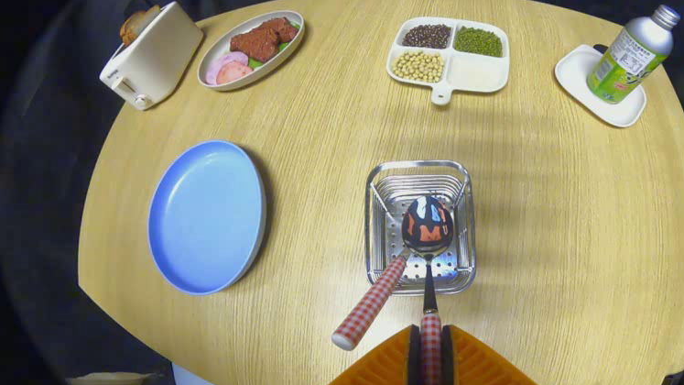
**Question:** distance from camera to point (x=191, y=239)? Give it in inches.
**Answer:** 14.3 inches.

**Question:** In terms of distance from the camera, does point (x=601, y=296) exceed point (x=254, y=180)? (yes/no)
**Answer:** No.

**Question:** How far away from the viewer does point (x=646, y=130) sit? Give it in inches.
**Answer:** 9.5 inches.

**Question:** How far does the camera sit from point (x=580, y=233)? Give it in inches.
**Answer:** 9.4 inches.

**Question:** Given 5.2 inches, is point (x=587, y=304) nearer the camera than that? (yes/no)
**Answer:** No.

